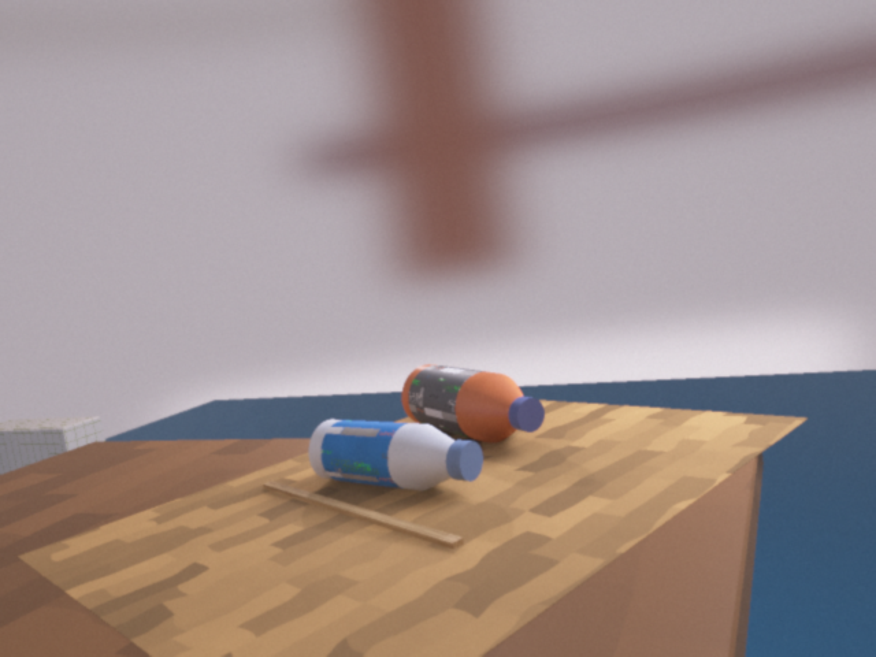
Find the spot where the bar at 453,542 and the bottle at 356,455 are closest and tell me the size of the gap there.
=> 0.021 m.
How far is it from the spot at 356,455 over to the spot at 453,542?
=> 0.153 m.
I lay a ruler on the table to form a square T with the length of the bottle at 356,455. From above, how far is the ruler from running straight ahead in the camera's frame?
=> 38°.
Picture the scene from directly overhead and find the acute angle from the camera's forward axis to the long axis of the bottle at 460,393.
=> 30°.
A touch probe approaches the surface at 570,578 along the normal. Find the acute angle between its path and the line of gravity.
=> 0°.
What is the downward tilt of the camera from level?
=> 6°.
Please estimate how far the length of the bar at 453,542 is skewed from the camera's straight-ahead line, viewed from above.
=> 41°.
